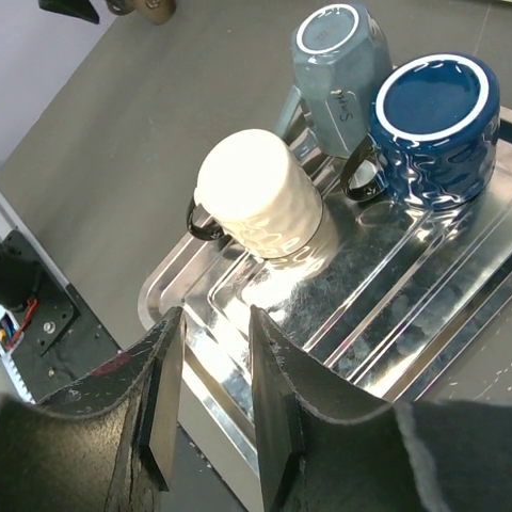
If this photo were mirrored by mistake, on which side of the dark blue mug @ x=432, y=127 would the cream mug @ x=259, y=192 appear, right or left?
right

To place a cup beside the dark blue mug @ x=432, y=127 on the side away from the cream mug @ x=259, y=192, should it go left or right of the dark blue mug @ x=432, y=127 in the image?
right

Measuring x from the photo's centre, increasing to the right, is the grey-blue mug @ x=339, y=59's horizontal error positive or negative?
positive

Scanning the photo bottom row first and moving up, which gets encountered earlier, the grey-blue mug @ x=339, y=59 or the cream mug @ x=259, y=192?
the cream mug

